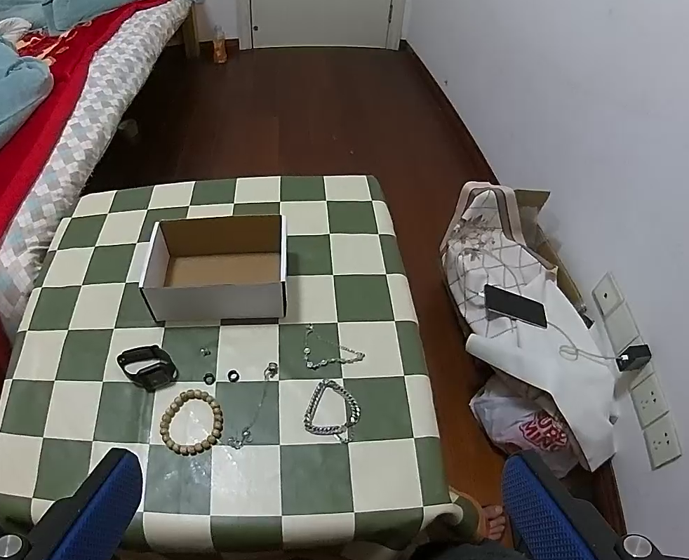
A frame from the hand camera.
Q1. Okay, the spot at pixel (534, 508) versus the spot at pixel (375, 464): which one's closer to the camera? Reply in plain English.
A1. the spot at pixel (534, 508)

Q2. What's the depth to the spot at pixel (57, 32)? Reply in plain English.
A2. It's 137 centimeters away.

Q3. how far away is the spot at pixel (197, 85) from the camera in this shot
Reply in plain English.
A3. I'd estimate 190 centimeters.

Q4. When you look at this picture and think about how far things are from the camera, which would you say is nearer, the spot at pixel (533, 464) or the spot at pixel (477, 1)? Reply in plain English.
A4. Closer: the spot at pixel (533, 464)

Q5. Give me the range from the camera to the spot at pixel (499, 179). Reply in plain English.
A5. Its depth is about 140 centimeters.

